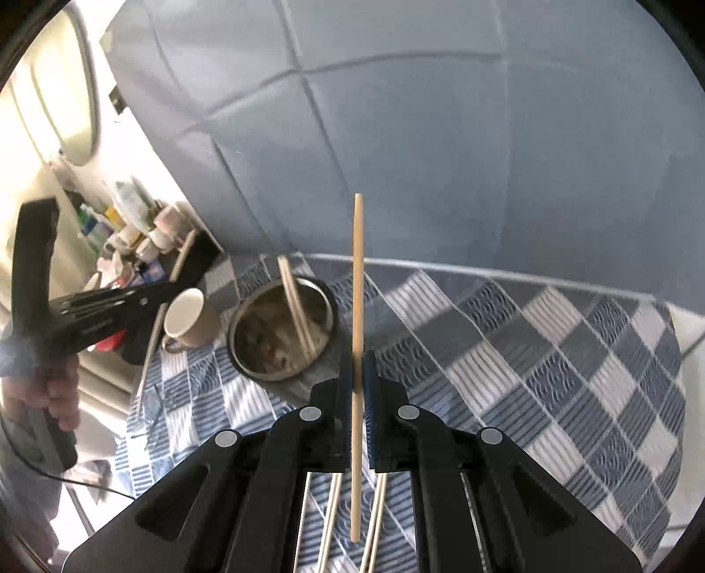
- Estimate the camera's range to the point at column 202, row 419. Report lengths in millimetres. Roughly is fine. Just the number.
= 350
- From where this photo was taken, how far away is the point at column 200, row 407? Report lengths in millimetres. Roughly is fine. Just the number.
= 365
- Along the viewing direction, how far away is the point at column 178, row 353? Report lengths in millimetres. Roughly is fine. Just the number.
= 428
